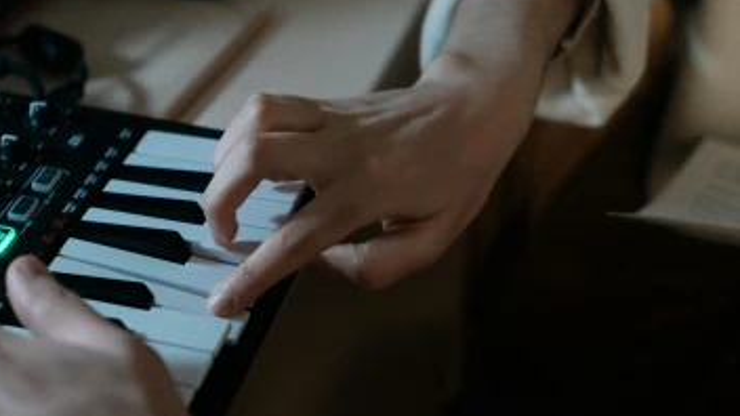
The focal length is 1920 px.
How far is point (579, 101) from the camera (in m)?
0.939
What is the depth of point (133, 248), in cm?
78.0
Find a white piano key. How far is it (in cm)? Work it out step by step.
Position in the image: (158, 295)
Opposite edges: (53, 261), (242, 326)
Apparent size = √((242 - 53)² + (326 - 261)²) = 200 px
Real size ≈ 7.9 cm
Depth = focal length · real size / apparent size = 1920 · 7.9 / 200 = 75.8 cm
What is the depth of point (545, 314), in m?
0.966
